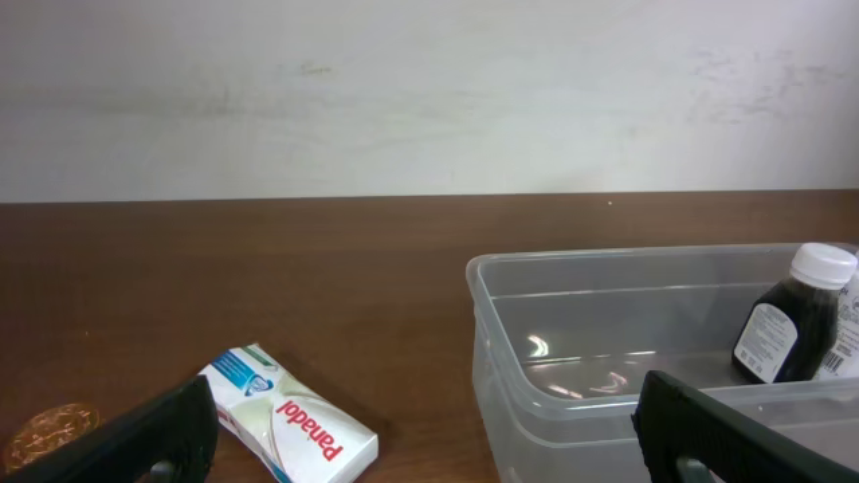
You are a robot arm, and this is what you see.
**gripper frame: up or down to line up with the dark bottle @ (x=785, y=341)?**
Down

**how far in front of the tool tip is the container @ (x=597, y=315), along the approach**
About 20.0 cm

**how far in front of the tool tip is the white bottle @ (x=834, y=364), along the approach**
About 16.3 cm

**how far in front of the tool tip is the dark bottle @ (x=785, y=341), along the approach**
About 17.0 cm

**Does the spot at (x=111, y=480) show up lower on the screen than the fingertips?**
Yes

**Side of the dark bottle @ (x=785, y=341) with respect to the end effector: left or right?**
Right

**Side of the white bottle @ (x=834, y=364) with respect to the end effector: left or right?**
Right

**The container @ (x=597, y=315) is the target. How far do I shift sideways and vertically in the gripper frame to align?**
Right 12.6 cm, down 12.2 cm

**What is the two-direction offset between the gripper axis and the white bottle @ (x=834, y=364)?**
Right 28.2 cm, down 13.7 cm

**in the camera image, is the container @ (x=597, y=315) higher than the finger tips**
Yes

